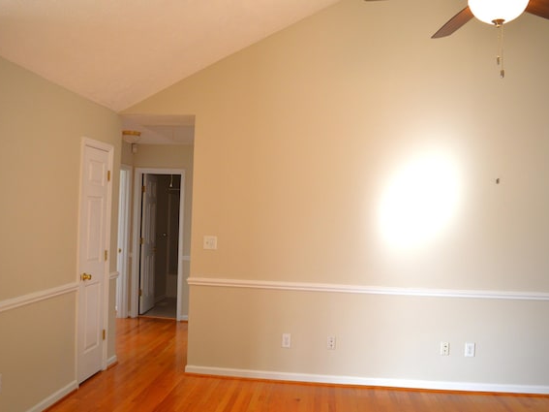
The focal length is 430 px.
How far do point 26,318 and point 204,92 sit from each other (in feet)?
8.12

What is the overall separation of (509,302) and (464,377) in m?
0.79

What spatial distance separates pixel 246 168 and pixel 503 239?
246 centimetres

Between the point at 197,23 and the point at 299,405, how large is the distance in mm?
3174

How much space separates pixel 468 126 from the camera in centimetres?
397

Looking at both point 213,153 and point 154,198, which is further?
point 154,198

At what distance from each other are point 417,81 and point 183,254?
379 centimetres

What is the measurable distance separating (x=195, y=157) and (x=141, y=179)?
2.43 m

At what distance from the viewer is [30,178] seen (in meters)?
2.99

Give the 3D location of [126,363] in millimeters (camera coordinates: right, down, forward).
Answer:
(-1519, 1607, 4327)

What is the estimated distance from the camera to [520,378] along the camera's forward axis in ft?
12.7

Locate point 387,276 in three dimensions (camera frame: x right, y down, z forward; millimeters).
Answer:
(1051, 657, 3977)

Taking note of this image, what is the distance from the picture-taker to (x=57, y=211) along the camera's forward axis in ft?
10.9

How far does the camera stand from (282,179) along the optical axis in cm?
405

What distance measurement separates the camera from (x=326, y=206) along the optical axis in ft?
13.2

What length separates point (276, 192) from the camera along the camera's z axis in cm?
405

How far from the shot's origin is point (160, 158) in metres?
6.21

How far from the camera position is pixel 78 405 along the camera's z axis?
3326mm

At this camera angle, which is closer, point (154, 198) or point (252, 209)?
point (252, 209)

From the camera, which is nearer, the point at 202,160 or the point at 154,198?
the point at 202,160

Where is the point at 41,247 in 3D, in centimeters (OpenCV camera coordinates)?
(-174, 31, 313)
